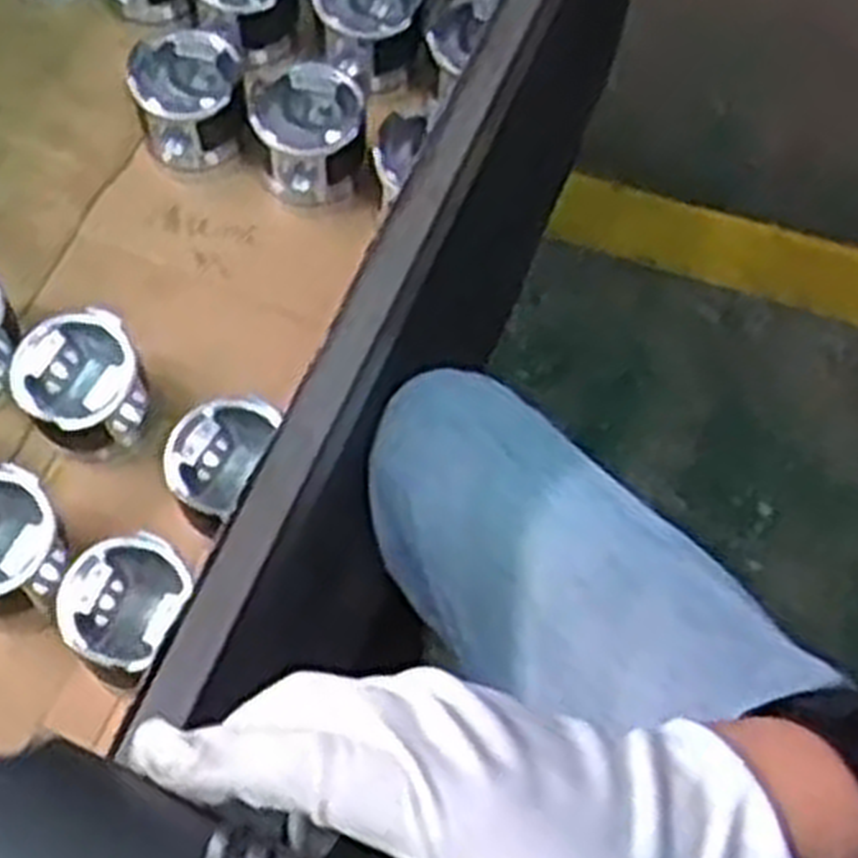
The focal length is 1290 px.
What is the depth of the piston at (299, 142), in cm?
111.8
